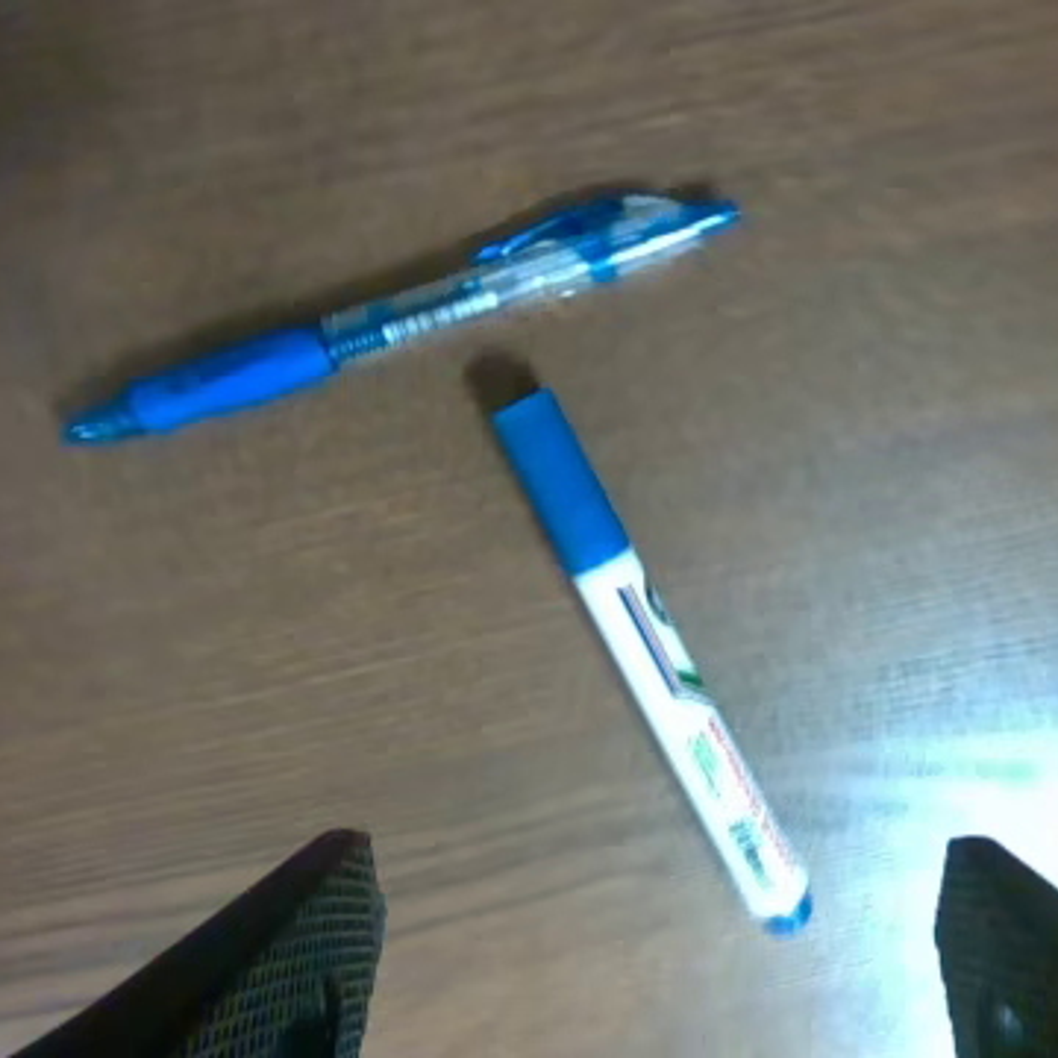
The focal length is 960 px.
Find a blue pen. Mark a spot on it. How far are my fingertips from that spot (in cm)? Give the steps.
Where the fingertips would meet: pixel (659, 877), depth ≈ 9.5 cm
Blue pen: pixel (621, 233), depth ≈ 19.5 cm
Forward = object depth - fingertip depth = 19.5 - 9.5 = 10.0 cm
Right of the fingertips ≈ -0.8 cm
Down from the fingertips ≈ -9.5 cm
Distance = sqrt(forward^2 + right^2 + down^2) = sqrt(10.0^2 + (-0.8)^2 + (-9.5)^2) = 13.8 cm
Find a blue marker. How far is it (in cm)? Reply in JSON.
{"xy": [574, 512], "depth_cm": 19.9}
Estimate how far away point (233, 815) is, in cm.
21.7
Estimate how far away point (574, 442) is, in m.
0.20
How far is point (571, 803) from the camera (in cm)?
22.6
